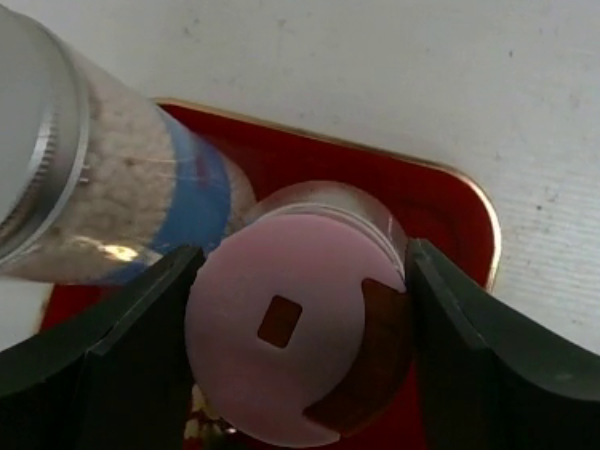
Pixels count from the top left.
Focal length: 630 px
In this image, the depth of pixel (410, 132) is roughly 25.8 centimetres.
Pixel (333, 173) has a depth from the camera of 25.5 centimetres.
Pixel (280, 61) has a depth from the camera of 27.4 centimetres.
